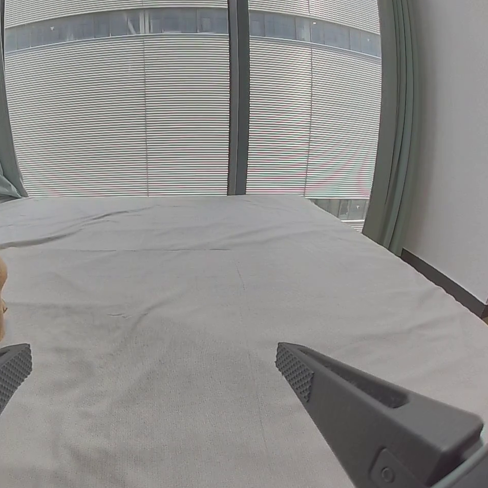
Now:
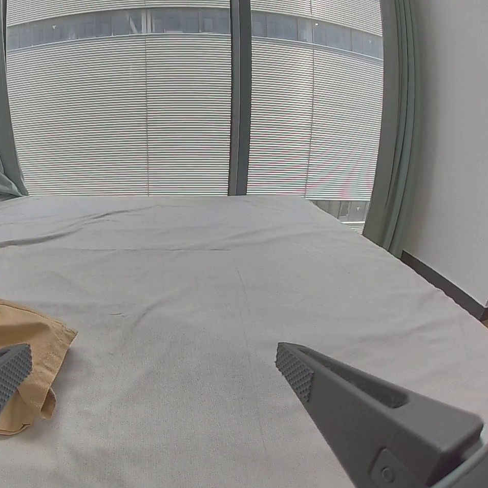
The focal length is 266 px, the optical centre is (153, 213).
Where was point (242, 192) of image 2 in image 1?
[242, 191]
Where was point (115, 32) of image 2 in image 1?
[113, 33]
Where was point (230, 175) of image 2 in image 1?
[229, 175]
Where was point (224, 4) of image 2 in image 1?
[222, 4]
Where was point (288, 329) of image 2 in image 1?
[288, 328]
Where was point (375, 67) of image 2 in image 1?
[373, 66]
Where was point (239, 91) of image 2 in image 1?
[238, 90]
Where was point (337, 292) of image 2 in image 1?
[337, 291]
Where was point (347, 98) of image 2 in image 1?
[346, 97]
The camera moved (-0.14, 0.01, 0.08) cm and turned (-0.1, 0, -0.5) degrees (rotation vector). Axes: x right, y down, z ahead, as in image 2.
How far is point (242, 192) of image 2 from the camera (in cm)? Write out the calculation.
Same point in image 1: (242, 191)
Lens distortion: small
Without the rotation = (242, 191) rotated by (0.1, 0, 0.5) degrees = (242, 191)
Shift in y = 191 − 192 = -1 px, too small to triangulate
Depth ≈ 145.6 cm
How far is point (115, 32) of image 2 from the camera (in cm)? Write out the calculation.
Same point in image 1: (113, 33)
Lens distortion: too large to triangulate
Depth ≈ 131.2 cm
